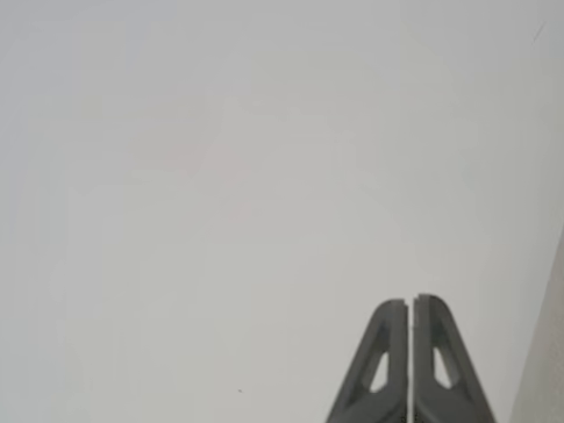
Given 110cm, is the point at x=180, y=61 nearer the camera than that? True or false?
True.

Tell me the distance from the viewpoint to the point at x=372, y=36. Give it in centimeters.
~52.2cm.

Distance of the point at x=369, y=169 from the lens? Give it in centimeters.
~56.4cm.

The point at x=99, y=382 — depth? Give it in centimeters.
~71.2cm.

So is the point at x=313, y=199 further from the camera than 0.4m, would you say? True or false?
True.

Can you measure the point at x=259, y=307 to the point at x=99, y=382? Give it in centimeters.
~21.6cm.

